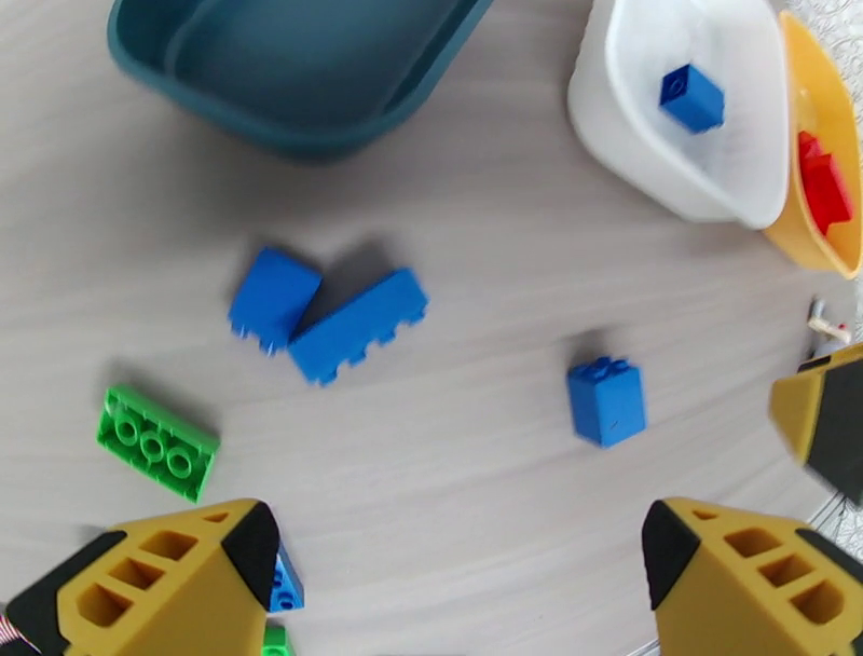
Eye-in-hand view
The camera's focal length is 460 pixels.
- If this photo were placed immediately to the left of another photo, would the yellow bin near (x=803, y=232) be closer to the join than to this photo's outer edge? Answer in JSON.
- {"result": "yes"}
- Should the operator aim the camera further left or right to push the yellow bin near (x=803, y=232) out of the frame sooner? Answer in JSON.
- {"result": "left"}
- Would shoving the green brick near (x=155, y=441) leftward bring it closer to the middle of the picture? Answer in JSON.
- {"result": "no"}
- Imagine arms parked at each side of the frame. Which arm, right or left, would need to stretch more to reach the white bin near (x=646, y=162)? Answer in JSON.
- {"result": "left"}
